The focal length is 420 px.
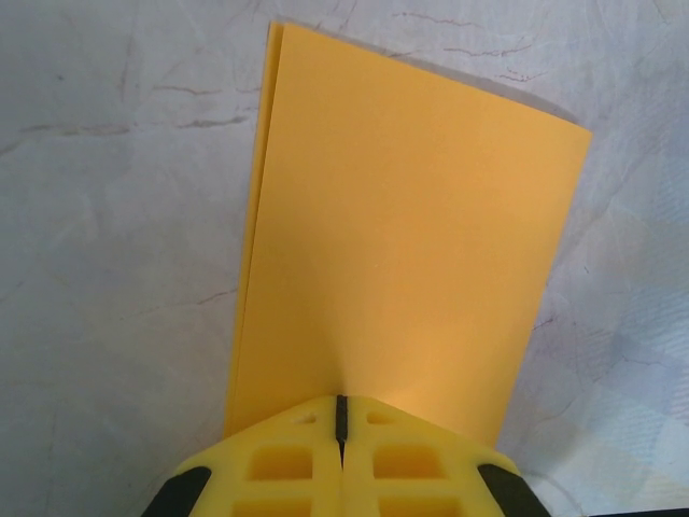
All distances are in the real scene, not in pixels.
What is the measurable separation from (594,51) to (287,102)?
0.316 feet

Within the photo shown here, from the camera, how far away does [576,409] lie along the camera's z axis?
0.179 meters

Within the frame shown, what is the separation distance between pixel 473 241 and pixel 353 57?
0.175 ft

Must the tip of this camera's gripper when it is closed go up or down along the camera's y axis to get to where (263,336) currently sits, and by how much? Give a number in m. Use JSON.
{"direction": "up", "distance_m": 0.021}

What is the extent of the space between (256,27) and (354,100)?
0.020m

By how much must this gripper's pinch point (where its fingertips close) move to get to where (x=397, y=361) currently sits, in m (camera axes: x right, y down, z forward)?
(0.013, -0.011, 0.008)

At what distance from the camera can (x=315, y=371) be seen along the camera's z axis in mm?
87

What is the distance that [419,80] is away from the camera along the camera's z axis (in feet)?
0.264

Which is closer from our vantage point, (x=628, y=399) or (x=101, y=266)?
(x=101, y=266)

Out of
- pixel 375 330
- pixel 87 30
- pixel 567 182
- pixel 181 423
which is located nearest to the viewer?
pixel 87 30

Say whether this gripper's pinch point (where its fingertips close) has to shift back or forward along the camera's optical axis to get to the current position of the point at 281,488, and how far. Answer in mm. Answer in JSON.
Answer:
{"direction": "back", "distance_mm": 35}

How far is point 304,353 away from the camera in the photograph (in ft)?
0.274

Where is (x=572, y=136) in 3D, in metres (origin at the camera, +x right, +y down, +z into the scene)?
(0.065, -0.034, 0.117)

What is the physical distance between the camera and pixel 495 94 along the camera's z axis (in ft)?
0.313

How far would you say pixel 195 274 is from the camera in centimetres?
6.7

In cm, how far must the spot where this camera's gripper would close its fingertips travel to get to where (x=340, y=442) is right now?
2.4

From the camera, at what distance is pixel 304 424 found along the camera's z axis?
0.251 feet

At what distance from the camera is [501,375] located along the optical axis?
132mm

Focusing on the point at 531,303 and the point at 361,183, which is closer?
the point at 361,183

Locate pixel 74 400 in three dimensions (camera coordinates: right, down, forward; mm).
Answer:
(-39, 21, 62)

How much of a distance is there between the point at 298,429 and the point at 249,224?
0.037 meters

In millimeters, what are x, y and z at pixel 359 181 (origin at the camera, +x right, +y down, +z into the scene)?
(4, -15, 79)

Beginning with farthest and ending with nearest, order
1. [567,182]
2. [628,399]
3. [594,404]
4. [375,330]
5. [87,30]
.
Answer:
[628,399] > [594,404] > [567,182] > [375,330] > [87,30]

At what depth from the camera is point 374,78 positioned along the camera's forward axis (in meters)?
0.075

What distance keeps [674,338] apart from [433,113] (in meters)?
0.241

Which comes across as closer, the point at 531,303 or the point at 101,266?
the point at 101,266
